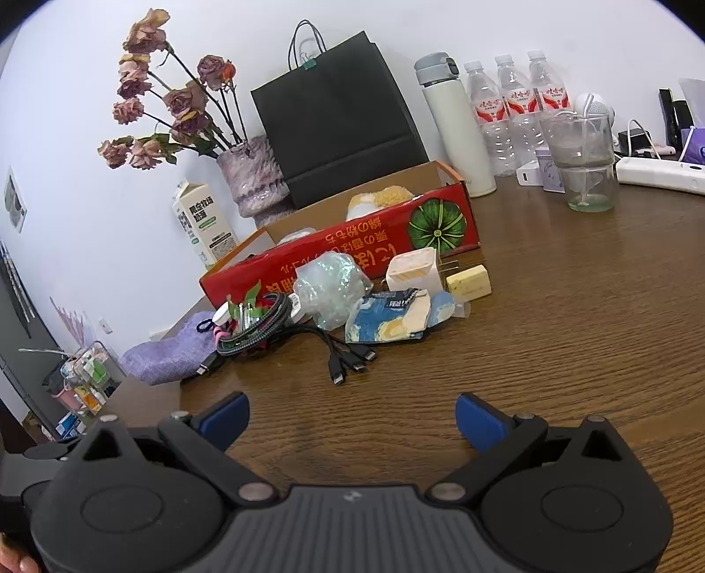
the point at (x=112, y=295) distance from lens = 113.2 cm.
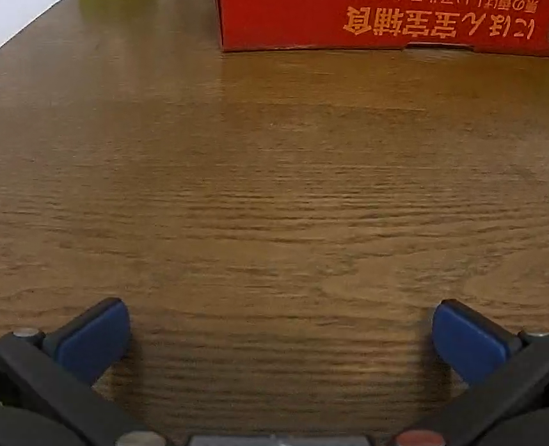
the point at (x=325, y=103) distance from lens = 26.2 cm.
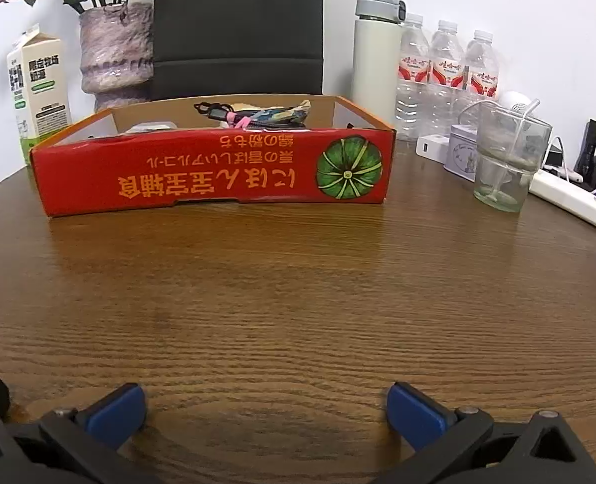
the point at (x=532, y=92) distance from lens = 55.9 cm.
